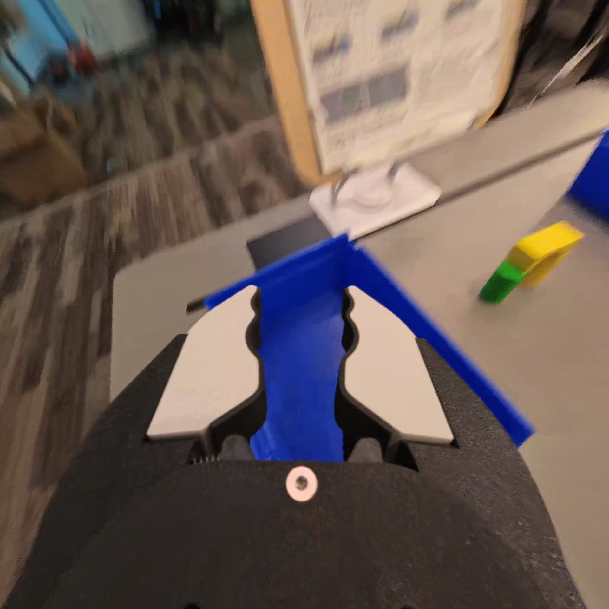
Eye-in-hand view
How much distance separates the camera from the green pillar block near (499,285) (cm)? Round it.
Depth: 34 cm.

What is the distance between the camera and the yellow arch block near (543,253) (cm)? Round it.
Maybe 30 cm.

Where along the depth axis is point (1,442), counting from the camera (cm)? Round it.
That's 114 cm.

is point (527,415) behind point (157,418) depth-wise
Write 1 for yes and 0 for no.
1

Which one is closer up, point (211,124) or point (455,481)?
Point (455,481).

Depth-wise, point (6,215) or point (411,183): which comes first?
It's point (411,183).

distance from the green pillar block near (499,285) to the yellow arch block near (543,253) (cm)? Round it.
Best guess: 6 cm.

